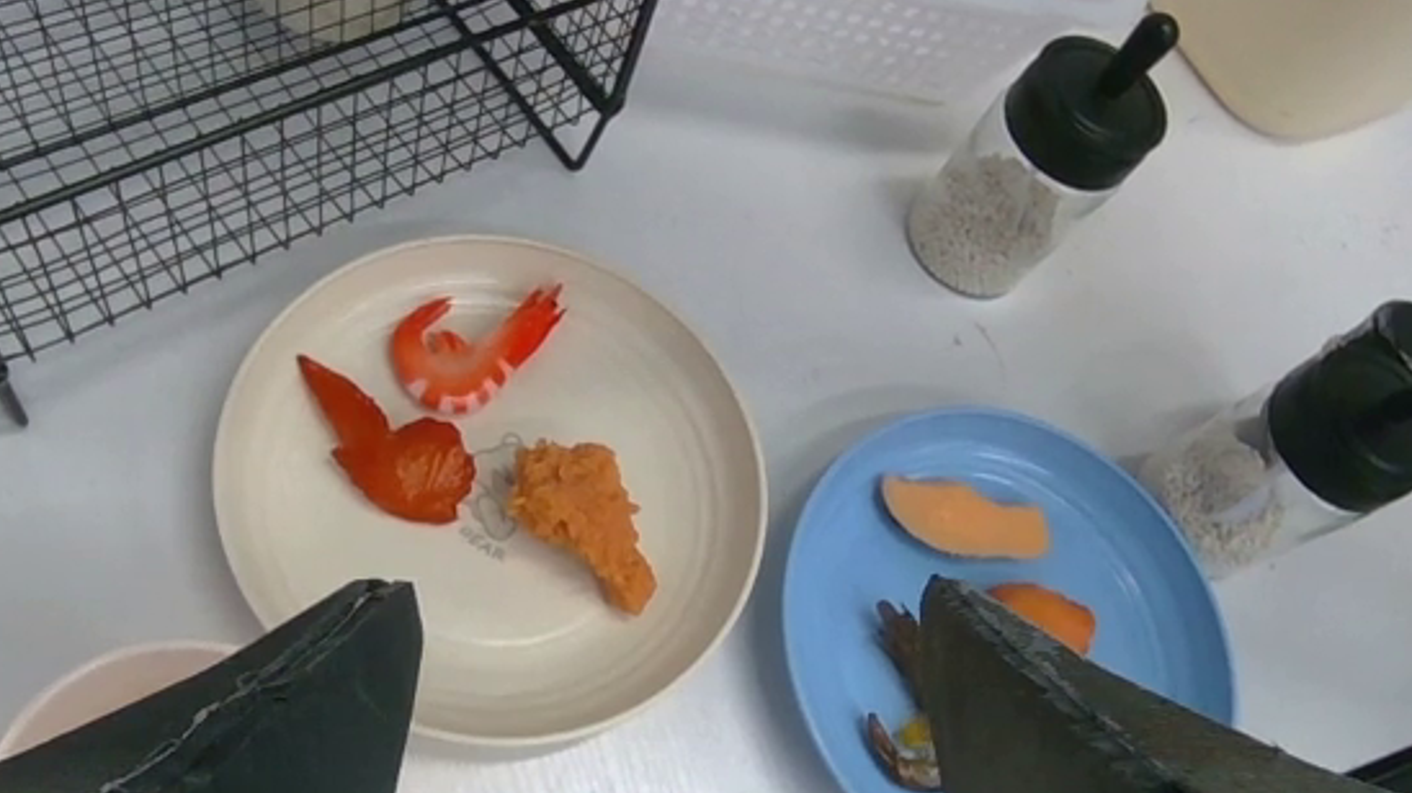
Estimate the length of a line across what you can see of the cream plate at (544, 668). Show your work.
Real span ≈ 19.7 cm
Opposite edges: (265, 329), (716, 637)
Span in the image = √((716 - 265)² + (637 - 329)²) = 546 px
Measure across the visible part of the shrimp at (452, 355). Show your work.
Real span ≈ 5.6 cm
Opposite edges: (392, 363), (538, 346)
Span in the image = √((538 - 392)² + (363 - 346)²) = 147 px
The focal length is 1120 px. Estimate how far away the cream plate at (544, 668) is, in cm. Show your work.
Distance = focal length × real span / span in the image = 1120 × 19.7 / 546 = 40.4 cm
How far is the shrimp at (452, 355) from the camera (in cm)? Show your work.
Distance = focal length × real span / span in the image = 1120 × 5.6 / 147 = 42.7 cm
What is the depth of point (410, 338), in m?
0.429
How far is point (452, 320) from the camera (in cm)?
44.6
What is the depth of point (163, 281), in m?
0.425
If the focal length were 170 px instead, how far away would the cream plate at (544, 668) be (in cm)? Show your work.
Distance = focal length × real span / span in the image = 170 × 19.7 / 546 = 6.1 cm
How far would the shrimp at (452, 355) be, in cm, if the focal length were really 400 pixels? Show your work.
Distance = focal length × real span / span in the image = 400 × 5.6 / 147 = 15.2 cm
